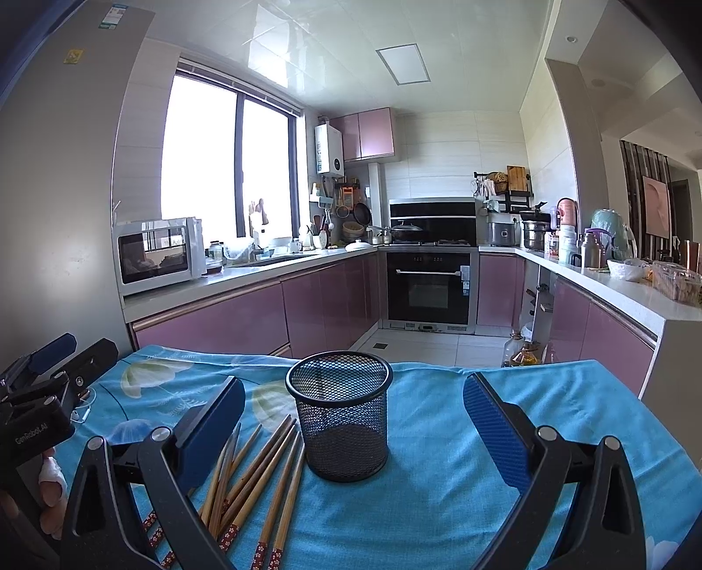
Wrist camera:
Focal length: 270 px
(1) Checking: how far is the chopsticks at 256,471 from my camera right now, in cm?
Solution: 21.2
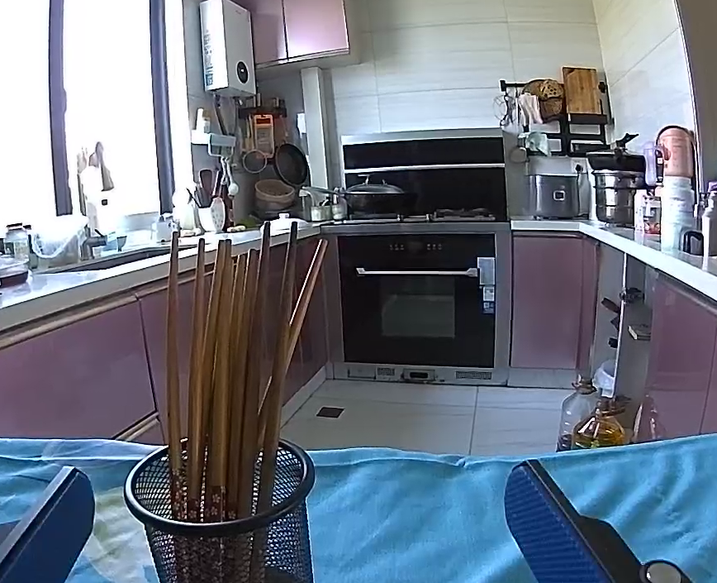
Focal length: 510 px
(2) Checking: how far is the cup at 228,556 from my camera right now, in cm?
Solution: 18.6
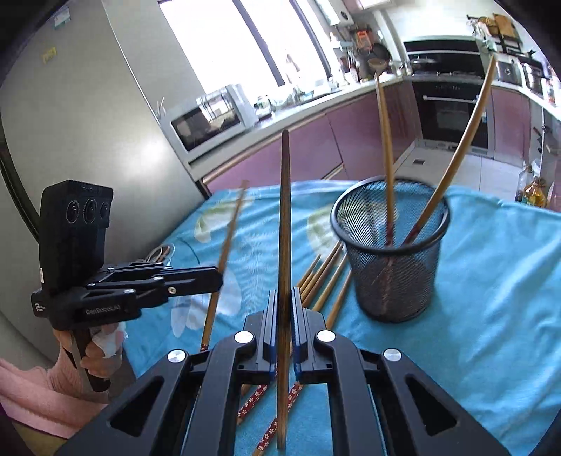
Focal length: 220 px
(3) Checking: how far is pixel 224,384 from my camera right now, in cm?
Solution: 5.4
